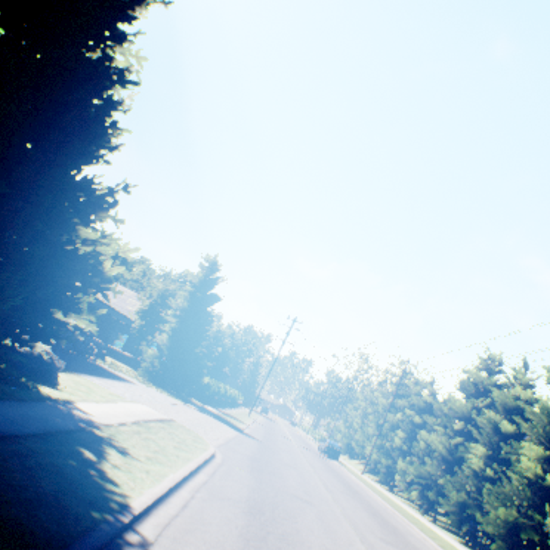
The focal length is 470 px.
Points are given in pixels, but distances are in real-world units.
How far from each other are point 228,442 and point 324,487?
15.1 feet

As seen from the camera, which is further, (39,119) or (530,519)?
(530,519)

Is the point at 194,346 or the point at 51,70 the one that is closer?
the point at 51,70

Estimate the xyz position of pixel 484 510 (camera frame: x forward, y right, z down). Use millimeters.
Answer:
(24066, 11062, 12484)

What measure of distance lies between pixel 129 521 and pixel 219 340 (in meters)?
34.4

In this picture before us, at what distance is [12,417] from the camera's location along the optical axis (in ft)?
24.7

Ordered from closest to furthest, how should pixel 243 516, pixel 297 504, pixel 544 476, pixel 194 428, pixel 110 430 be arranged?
pixel 243 516, pixel 110 430, pixel 297 504, pixel 194 428, pixel 544 476

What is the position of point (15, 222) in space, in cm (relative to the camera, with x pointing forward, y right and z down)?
(1010, -535, -106)

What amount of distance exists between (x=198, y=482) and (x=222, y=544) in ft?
10.6

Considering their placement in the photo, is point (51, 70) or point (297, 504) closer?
point (51, 70)

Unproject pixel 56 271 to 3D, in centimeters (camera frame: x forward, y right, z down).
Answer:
(1007, -451, -5)

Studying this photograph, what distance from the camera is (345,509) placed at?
1577cm

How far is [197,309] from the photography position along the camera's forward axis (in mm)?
34031

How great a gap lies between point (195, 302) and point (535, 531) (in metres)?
23.7

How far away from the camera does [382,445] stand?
46.3 m

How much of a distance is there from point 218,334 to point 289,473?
22089 millimetres

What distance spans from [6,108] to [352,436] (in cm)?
6221

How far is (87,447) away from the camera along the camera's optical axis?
309 inches

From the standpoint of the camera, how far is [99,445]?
8301 millimetres

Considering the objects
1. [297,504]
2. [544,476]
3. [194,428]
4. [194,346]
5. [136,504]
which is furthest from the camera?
[194,346]

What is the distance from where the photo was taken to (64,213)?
36.7ft

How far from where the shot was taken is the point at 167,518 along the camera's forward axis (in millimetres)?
6608

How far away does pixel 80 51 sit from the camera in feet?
31.4
